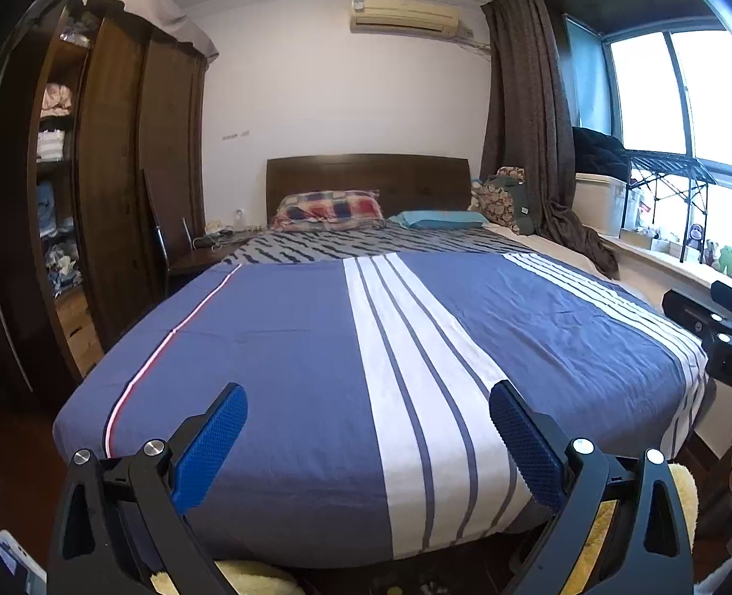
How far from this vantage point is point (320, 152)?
196.5cm

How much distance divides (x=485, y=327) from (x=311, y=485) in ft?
1.39

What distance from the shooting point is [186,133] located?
64.66 inches

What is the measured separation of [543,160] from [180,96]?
2.41 metres

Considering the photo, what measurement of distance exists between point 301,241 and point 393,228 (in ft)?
1.77

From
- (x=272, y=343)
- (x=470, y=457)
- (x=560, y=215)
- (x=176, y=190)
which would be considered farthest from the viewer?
(x=176, y=190)

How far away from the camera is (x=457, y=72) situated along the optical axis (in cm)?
177.6

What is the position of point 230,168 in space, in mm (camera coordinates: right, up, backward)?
(-1024, 973, -1947)

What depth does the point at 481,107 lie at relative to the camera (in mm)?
1889

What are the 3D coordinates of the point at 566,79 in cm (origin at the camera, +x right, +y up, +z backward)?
(135.0, 149.6, -126.6)

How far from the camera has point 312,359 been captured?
0.47 metres

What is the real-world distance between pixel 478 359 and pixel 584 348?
23.0cm

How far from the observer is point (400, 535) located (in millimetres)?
291

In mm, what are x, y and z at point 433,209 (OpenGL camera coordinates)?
(489, 643, -2080)

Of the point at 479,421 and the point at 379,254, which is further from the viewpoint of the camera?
the point at 379,254

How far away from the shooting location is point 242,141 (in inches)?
74.08

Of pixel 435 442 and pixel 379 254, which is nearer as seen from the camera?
pixel 435 442

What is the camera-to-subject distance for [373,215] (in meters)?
1.71

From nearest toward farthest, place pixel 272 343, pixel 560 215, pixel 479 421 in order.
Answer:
pixel 479 421, pixel 272 343, pixel 560 215

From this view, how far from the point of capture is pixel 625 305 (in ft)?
2.08

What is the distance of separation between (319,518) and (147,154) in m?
1.87

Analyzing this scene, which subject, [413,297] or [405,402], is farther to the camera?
[413,297]

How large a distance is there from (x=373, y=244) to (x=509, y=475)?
115.6cm
